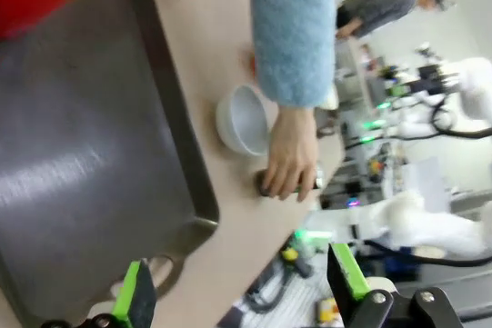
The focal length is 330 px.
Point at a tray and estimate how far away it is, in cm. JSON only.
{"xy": [83, 173], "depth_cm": 31.2}
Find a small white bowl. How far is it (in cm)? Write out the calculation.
Position in the image: (242, 104)
Endpoints: (237, 87), (246, 155)
Size in the image = sqrt((246 - 237)**2 + (155 - 87)**2) = 69 px
Real size ~ 10.4 cm
Distance = focal length * real size / size in the image = 330 * 10.4 / 69 = 49.7 cm
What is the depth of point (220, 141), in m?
0.502
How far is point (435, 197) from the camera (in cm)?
219.1
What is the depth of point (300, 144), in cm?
47.9
